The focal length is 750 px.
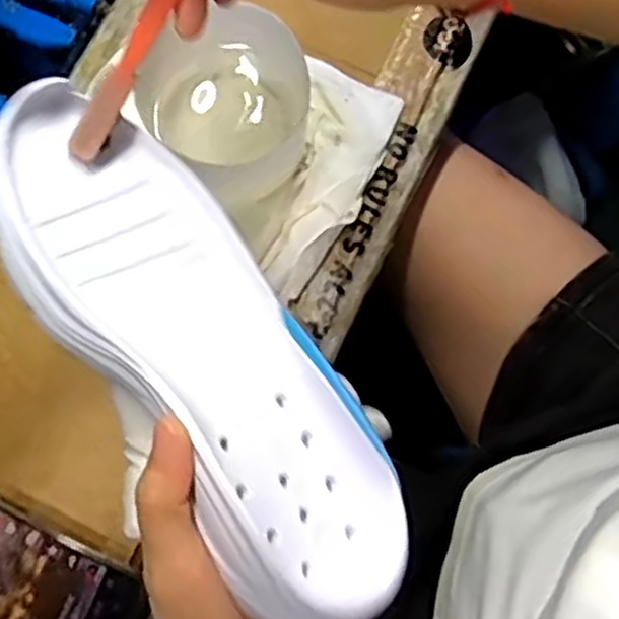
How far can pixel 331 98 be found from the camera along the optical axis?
1.507 feet

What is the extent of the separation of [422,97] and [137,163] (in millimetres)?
221

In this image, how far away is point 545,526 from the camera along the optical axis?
413 mm

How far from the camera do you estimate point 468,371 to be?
55.7cm

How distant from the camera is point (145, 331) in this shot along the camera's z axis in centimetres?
29.7

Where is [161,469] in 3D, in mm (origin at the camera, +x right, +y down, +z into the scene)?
(-52, 55, 270)

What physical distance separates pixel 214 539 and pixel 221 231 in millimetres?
124

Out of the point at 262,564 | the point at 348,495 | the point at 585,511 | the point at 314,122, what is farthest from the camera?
the point at 314,122

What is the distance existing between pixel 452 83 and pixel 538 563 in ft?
0.923

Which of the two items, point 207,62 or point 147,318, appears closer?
point 147,318

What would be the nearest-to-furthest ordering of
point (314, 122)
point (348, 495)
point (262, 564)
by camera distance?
1. point (262, 564)
2. point (348, 495)
3. point (314, 122)

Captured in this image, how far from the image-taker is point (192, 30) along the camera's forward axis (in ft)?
0.944

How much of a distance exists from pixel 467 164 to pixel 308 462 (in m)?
0.285

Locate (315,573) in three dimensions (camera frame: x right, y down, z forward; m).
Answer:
(0.001, 0.096, 0.297)

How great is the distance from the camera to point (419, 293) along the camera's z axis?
55.0cm

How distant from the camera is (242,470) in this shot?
0.973 ft

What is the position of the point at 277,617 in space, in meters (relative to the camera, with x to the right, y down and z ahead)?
(-0.012, 0.106, 0.283)

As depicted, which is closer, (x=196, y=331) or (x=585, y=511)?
(x=196, y=331)

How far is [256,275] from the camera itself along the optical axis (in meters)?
0.323

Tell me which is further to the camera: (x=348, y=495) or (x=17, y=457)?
(x=17, y=457)

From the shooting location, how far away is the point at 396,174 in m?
0.468

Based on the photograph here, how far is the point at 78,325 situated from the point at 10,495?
20.3cm

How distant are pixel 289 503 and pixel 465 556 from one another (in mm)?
184
